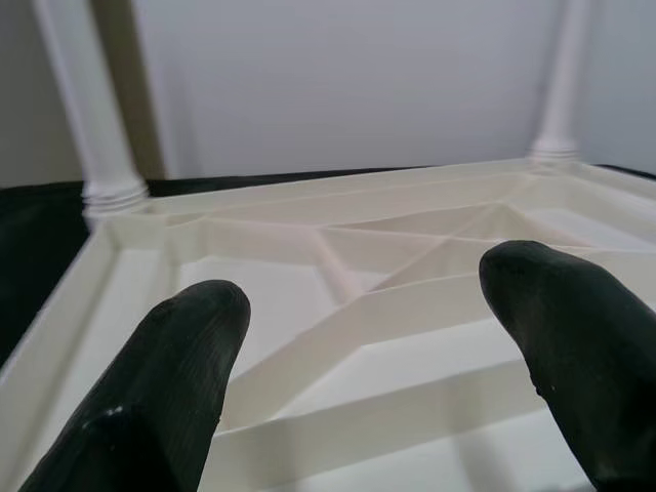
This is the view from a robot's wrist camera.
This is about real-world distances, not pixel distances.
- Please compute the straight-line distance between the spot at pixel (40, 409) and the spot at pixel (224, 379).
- ~12.3 cm
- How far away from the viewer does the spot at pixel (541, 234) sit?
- ~37.3 cm
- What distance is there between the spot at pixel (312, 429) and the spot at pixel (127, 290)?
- ~15.8 cm
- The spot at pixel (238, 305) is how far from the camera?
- ~9.5 cm
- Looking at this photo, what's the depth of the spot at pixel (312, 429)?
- ~15.1 cm
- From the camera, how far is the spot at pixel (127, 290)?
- ~25.1 cm
